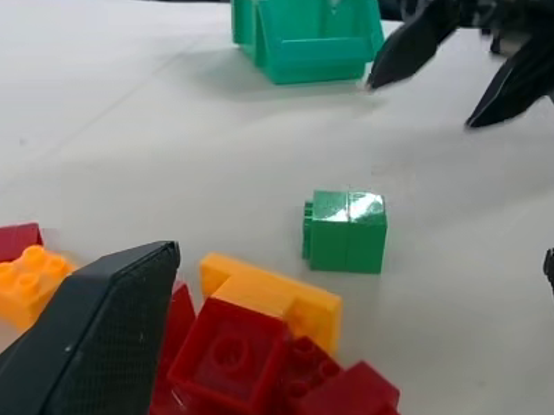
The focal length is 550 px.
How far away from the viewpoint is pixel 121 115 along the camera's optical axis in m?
0.444

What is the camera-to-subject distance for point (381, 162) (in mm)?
374

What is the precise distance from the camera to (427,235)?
0.294 metres

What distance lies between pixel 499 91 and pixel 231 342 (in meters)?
0.175

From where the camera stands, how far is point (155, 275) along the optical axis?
9.2 centimetres

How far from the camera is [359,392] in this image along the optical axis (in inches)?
6.83

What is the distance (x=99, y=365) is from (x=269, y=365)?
110 mm

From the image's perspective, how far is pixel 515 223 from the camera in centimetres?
30.6

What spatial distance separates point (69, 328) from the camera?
6.8 centimetres

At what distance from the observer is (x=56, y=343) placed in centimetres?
6.6

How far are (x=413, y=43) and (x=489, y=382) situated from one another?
20.5 cm

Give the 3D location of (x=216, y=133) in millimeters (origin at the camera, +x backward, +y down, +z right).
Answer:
(-417, -55, -44)

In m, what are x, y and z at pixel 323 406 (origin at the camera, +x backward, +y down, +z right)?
(-0.169, 0.063, 0.015)

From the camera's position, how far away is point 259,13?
0.509 m

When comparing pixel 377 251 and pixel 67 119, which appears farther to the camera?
pixel 67 119

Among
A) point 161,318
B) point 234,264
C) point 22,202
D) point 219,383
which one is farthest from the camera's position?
point 22,202

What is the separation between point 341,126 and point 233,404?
295 mm

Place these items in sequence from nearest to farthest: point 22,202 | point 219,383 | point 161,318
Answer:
point 161,318, point 219,383, point 22,202

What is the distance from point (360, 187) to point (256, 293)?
0.145 metres

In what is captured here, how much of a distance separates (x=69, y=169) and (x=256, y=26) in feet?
0.804

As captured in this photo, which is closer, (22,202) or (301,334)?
(301,334)

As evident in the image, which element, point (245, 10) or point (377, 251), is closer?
point (377, 251)

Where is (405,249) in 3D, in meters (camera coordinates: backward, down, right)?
(-0.283, 0.022, 0.067)
